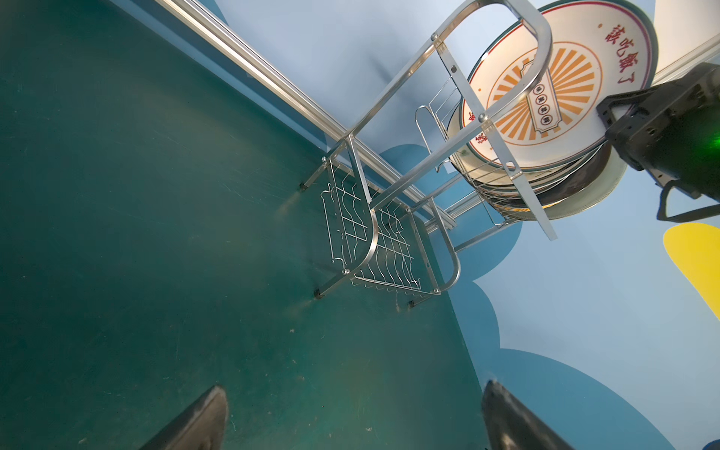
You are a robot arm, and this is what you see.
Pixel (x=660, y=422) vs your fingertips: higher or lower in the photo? Lower.
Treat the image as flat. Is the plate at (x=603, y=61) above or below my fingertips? Above.
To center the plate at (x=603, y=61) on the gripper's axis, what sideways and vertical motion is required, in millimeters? 287mm to the right, 134mm up.
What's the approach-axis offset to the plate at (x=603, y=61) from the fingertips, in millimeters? 281mm.
